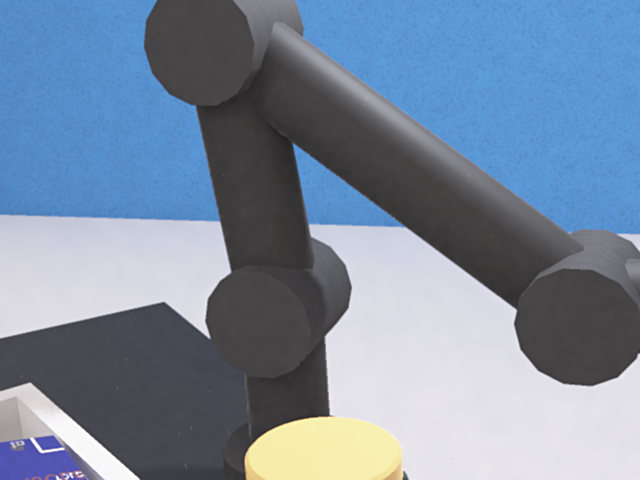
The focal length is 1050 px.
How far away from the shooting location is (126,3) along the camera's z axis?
3.885 m

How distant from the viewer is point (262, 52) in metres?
0.650

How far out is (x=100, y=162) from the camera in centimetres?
411.7

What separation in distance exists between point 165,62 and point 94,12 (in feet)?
11.283

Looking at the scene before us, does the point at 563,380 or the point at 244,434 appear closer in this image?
the point at 563,380

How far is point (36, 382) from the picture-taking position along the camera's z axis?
3.186 feet

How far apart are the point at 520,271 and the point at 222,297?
7.68 inches

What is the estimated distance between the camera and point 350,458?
0.502 metres

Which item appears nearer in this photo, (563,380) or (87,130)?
(563,380)

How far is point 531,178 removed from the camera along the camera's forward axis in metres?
3.618

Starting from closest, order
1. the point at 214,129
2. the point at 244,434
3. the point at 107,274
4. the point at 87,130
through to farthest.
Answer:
1. the point at 214,129
2. the point at 244,434
3. the point at 107,274
4. the point at 87,130

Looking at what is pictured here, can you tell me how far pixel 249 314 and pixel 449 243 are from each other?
14.1 cm

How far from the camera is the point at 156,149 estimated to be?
402.5cm

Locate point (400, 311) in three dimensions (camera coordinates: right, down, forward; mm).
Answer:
(229, 204, 3003)

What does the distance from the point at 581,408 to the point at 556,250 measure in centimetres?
181.0

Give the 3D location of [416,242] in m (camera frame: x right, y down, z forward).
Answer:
(0.332, 0.009, 3.627)

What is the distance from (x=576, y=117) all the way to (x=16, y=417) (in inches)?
121.36

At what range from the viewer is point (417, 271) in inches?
131.14

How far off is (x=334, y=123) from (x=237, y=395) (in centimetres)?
34.8

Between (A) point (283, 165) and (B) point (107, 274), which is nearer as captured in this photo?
(A) point (283, 165)

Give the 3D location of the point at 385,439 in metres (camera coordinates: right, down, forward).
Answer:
(0.032, 0.098, 0.518)

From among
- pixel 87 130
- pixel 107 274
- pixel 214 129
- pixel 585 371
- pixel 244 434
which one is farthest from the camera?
pixel 87 130

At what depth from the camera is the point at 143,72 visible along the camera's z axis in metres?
3.946
